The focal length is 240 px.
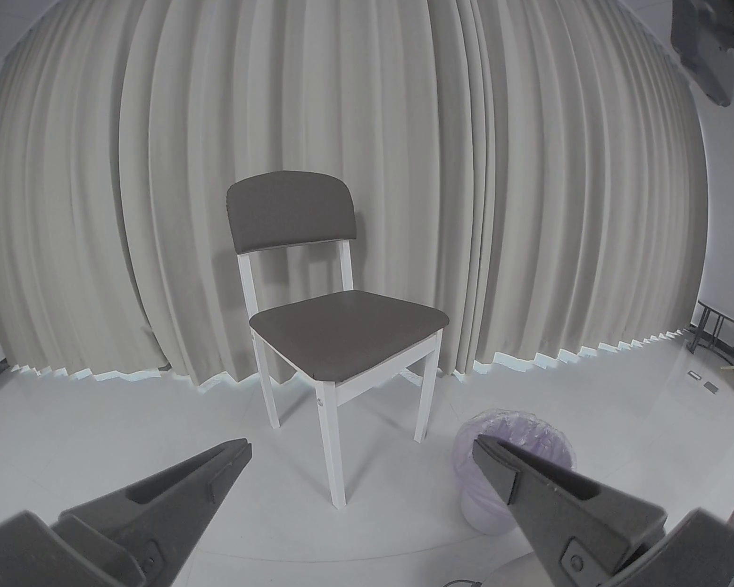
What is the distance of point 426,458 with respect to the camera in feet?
2.066

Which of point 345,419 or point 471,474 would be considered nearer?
point 471,474

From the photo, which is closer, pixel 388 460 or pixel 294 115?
pixel 388 460

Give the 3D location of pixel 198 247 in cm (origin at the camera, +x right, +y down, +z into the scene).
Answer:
(-64.2, -19.3, 81.4)

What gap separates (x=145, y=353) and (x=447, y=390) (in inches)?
57.68

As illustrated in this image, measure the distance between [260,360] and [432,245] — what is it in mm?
693

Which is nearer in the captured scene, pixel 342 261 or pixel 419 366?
pixel 342 261

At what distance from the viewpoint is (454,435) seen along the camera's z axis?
2.338ft

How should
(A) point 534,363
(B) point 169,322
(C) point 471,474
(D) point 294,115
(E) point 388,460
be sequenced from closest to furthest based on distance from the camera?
(C) point 471,474, (E) point 388,460, (D) point 294,115, (B) point 169,322, (A) point 534,363

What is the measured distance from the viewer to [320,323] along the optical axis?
517mm

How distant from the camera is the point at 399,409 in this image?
84.8cm

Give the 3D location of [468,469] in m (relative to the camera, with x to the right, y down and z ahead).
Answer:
(0.212, 0.347, 0.396)

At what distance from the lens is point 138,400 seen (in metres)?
0.754

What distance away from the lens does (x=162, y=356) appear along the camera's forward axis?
3.084ft

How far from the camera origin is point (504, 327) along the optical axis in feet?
3.499

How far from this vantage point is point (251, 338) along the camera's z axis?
3.157 ft

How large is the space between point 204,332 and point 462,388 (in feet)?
3.730

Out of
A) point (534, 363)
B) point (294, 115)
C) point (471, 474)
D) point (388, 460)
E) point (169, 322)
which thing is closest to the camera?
point (471, 474)

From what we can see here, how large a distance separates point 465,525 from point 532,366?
37.51 inches

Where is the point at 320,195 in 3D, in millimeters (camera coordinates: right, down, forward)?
(-133, -291, 693)

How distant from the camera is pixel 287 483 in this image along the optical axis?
53.1 centimetres

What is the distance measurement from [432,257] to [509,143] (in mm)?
586

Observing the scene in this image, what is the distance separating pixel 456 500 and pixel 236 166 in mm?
1266
